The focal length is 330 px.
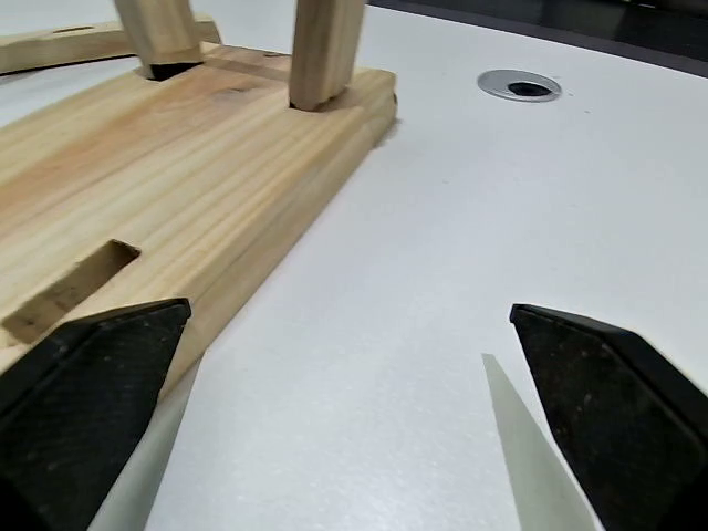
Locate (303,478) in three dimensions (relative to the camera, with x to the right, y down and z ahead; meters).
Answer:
(-0.013, 0.050, 0.088)

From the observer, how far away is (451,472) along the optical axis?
0.09 meters

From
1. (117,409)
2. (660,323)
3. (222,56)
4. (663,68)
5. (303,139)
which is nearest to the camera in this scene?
(117,409)

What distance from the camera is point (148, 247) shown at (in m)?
0.11

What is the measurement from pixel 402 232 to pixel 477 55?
25.3 cm

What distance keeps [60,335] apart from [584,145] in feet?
0.84

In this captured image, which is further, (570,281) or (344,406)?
(570,281)

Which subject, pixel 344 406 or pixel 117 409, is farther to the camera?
pixel 344 406

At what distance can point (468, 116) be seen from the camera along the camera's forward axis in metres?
0.22

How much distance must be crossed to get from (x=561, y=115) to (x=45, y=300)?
0.946ft

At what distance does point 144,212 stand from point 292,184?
5.3 cm

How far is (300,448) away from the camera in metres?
0.09

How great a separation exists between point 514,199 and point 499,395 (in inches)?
4.08

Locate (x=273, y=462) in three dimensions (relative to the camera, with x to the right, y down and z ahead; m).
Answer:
(-0.021, 0.047, 0.090)

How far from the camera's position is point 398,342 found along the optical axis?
0.11m

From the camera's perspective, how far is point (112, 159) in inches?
5.46

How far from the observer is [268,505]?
0.08 m

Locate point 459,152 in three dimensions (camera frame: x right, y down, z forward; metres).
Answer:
(0.062, -0.077, 0.193)

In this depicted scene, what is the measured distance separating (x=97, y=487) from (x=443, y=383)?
8.8 centimetres

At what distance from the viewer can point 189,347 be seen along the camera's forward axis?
0.348 ft

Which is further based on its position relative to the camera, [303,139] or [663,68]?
[663,68]

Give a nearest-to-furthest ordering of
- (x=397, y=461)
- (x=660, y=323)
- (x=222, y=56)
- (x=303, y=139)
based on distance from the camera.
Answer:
(x=397, y=461) → (x=660, y=323) → (x=303, y=139) → (x=222, y=56)

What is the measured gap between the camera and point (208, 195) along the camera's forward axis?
0.409ft
